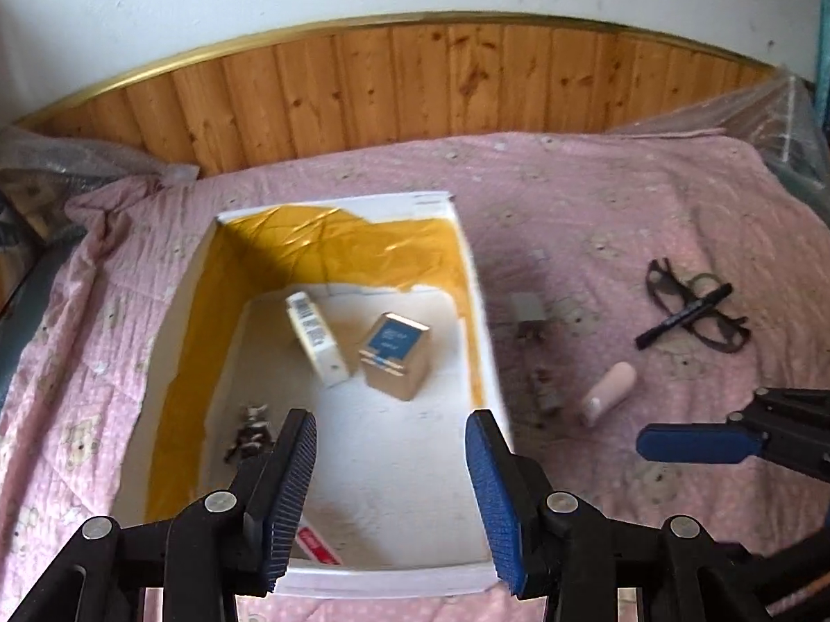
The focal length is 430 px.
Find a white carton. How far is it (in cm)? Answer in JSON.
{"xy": [316, 340], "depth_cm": 35.1}
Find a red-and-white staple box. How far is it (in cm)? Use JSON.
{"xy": [316, 544], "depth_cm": 28.1}
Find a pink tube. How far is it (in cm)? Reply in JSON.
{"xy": [608, 395], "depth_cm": 31.1}
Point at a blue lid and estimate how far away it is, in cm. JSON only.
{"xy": [397, 357], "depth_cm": 33.6}
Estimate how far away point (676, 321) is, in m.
0.362
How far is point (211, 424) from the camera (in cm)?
33.9
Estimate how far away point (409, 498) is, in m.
0.304
